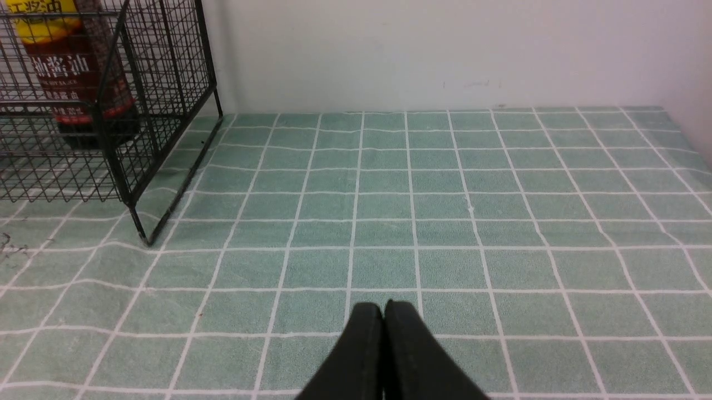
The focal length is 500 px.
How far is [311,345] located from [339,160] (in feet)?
0.745

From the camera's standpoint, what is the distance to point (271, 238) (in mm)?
388

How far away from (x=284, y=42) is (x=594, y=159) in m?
0.330

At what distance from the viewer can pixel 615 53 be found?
1.723ft

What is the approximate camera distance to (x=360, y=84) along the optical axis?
0.557 metres

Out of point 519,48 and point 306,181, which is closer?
point 306,181

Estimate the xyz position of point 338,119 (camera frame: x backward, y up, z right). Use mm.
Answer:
(-562, 100, -31)

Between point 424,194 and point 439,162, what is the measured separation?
0.185 ft

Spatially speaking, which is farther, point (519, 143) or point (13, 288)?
point (519, 143)

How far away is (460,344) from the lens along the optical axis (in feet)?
0.981

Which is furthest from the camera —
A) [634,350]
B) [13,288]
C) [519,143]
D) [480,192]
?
[519,143]

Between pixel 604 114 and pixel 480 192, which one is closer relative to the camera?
pixel 480 192

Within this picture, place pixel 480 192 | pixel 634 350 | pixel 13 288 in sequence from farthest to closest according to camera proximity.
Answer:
pixel 480 192
pixel 13 288
pixel 634 350

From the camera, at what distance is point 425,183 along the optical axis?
1.468ft

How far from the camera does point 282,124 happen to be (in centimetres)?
55.8

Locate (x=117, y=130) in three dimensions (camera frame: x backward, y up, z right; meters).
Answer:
(-0.420, 0.066, -0.206)

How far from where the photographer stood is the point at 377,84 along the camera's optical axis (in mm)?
556

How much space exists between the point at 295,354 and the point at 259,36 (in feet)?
1.175

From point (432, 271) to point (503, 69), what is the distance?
11.33 inches

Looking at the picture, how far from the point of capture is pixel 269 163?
1.591 feet

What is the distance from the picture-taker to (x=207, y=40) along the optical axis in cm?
51.7

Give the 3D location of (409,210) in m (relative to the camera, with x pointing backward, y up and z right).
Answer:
(-0.414, -0.001, 0.035)

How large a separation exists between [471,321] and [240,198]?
0.228 metres
